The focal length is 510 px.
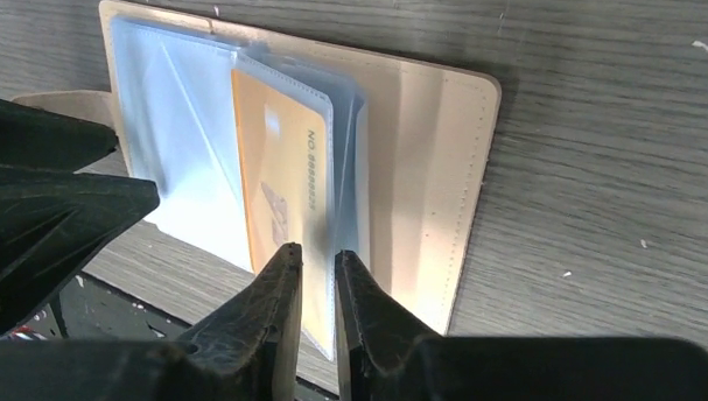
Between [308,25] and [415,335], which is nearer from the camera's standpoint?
[415,335]

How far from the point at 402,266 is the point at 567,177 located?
66 millimetres

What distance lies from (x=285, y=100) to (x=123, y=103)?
0.340 feet

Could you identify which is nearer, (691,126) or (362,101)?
(691,126)

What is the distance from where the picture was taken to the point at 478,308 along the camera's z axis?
179mm

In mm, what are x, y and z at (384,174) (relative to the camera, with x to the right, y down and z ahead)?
(10, -9, 172)

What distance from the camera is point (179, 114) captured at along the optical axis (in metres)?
0.20

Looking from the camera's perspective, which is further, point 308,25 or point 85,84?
point 85,84

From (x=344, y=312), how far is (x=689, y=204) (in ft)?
0.32

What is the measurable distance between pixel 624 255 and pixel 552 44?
6.3 centimetres

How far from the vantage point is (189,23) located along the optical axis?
0.18 m

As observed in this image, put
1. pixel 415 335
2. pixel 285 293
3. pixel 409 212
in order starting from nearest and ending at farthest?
pixel 415 335, pixel 285 293, pixel 409 212

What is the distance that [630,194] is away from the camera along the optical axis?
13.8cm

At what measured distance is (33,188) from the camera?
162 millimetres

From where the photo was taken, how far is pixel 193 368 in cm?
4.1

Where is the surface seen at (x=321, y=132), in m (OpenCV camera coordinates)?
(-0.009, -0.019, 0.138)

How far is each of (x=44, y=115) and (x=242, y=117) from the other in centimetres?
9.9

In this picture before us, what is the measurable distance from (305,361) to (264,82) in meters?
0.15

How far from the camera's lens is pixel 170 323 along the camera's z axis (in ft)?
0.95

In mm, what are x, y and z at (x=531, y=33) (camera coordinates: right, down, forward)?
(45, -43, 131)

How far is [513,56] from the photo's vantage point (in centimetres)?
13.6

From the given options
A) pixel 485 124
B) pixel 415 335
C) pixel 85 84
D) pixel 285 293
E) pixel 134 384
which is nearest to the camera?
pixel 134 384

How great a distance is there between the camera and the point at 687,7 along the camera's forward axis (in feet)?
0.38
